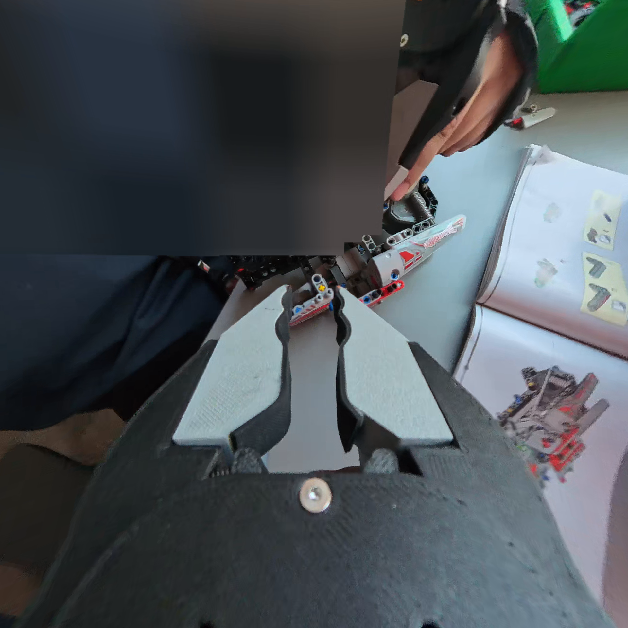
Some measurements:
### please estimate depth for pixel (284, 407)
7.4 cm

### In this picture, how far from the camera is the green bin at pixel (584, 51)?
26.2 cm

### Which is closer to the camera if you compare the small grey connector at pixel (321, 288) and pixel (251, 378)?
Pixel (251, 378)

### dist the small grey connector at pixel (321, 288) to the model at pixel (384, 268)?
5.1 cm

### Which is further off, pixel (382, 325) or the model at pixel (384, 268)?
The model at pixel (384, 268)

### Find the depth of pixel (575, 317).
21.5 cm

